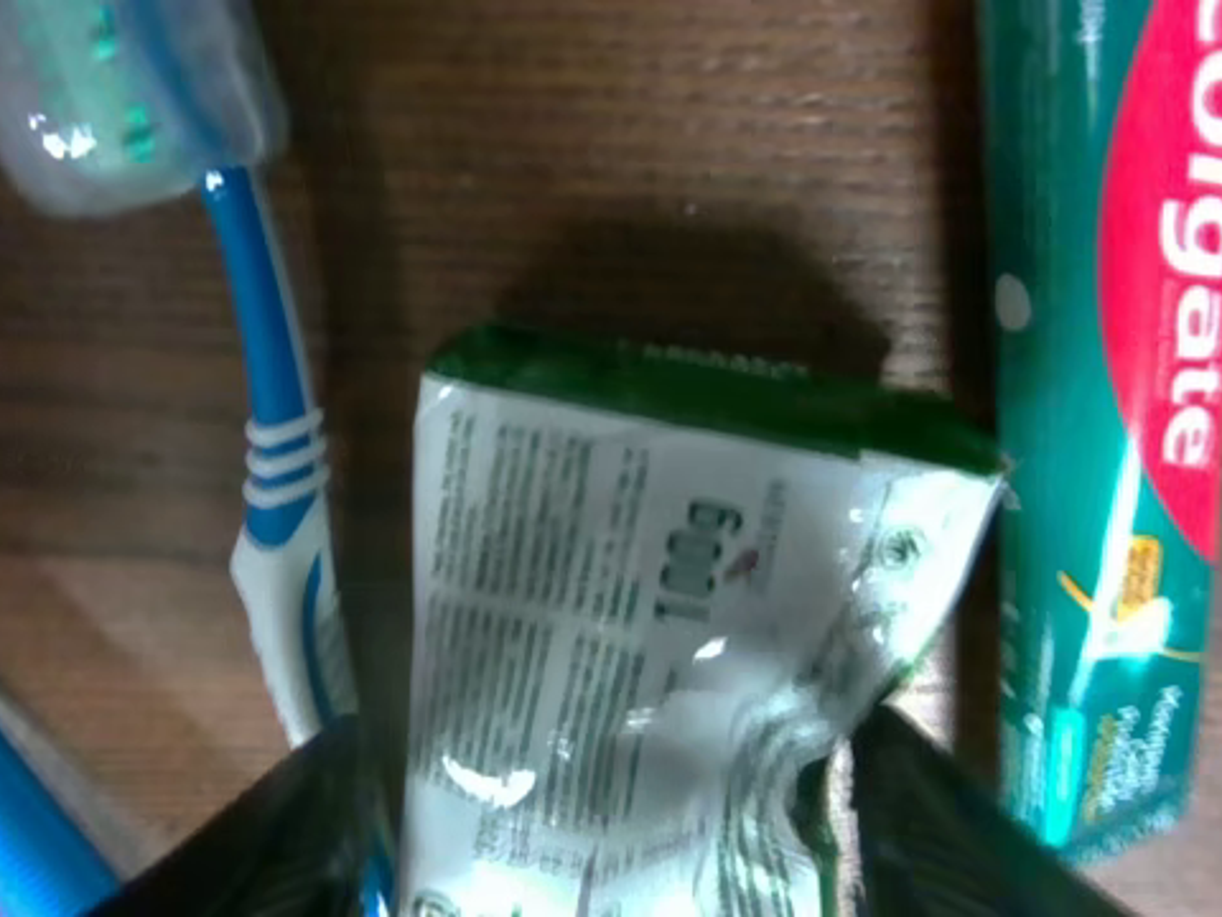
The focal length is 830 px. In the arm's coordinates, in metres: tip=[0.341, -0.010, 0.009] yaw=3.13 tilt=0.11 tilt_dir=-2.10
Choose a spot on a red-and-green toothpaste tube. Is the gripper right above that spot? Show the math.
Red-and-green toothpaste tube: at (1116, 77)
Where the gripper would land: (579, 759)
Offset right in the picture ≈ 0.046 m
Offset up in the picture ≈ 0.072 m
Picture right, in the arm's axes = (cos(yaw), sin(yaw)) = (cos(3.13), sin(3.13)) = (-1.000, 0.012)
Picture up, in the arm's axes = (-sin(yaw), cos(yaw)) = (-0.012, -1.000)
Move = offset right × picture right + offset up × picture up = 0.046 × (-1.000, 0.012) + 0.072 × (-0.012, -1.000) = (-0.047, -0.071) m
Target = tip + move = (0.341, -0.010) + (-0.047, -0.071) = (0.294, -0.081) m
Length of the move = √((-0.047)² + (-0.071)²) = 0.085 m
Lined up (within 0.02 m)? 0.085 ≥ 0.02, so no
